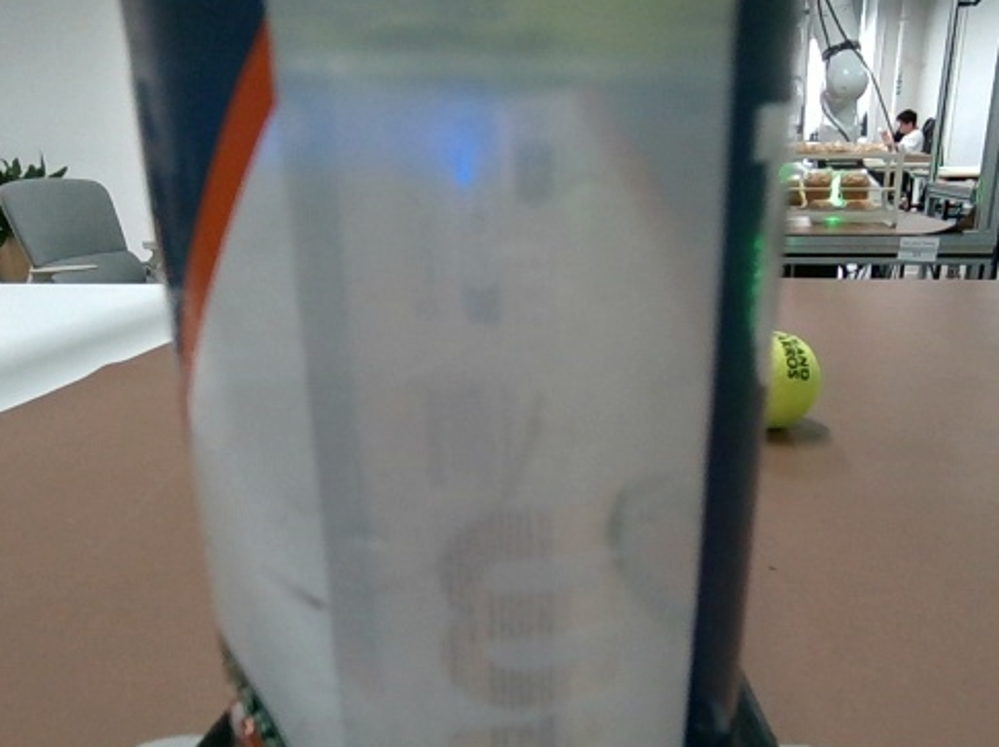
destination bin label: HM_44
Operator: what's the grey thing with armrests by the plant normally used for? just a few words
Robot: sitting on
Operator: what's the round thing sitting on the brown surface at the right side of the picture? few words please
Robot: a yellow-green tennis ball
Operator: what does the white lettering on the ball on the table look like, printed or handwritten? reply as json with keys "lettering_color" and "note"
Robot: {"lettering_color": "black", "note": "the lettering on the ball is black, not white, and it looks printed"}
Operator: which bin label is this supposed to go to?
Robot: it should go to the bin labelled HM_44.
